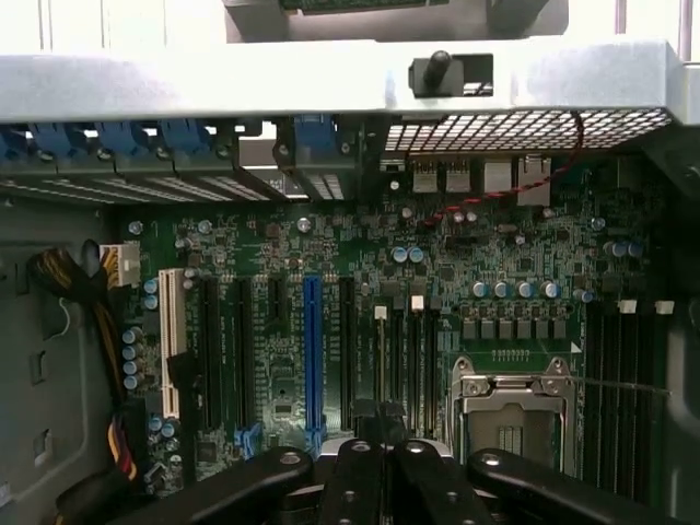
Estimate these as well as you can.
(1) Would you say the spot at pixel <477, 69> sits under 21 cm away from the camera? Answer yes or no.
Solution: Yes.
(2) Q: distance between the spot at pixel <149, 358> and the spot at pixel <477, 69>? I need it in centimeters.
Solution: 24.1 cm.
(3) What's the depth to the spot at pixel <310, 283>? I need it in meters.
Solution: 0.245 m.
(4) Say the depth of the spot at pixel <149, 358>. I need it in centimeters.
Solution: 26.0 cm.
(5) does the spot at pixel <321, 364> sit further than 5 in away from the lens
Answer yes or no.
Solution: Yes.
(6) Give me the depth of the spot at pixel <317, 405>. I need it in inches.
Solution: 10.0 in.
